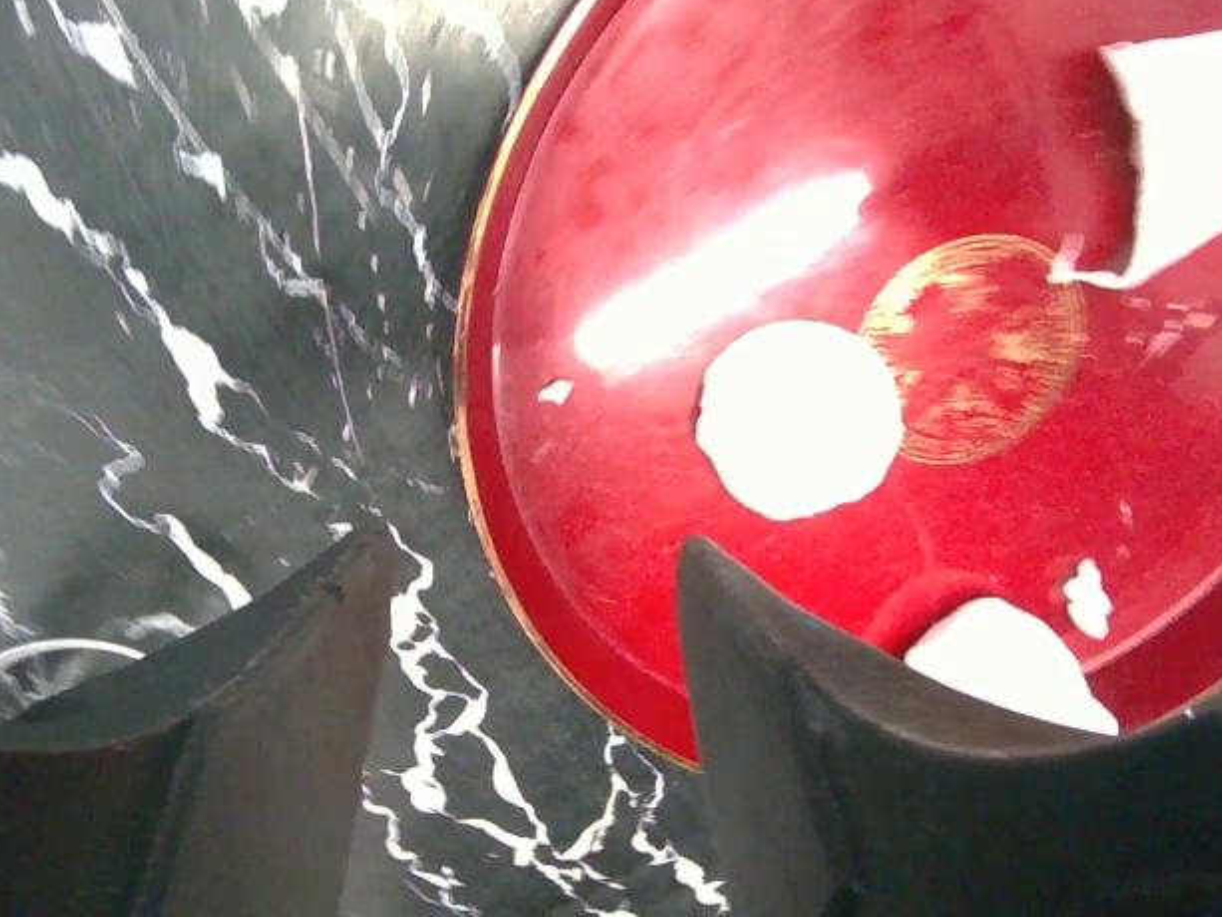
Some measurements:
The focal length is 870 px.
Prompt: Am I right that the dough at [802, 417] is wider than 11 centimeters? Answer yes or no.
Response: No.

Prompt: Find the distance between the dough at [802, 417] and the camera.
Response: Estimated at 25.0 centimeters.

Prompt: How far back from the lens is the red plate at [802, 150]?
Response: I'd say 22.5 centimeters.

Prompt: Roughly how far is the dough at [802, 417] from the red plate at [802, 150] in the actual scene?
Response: Around 7.4 centimeters.

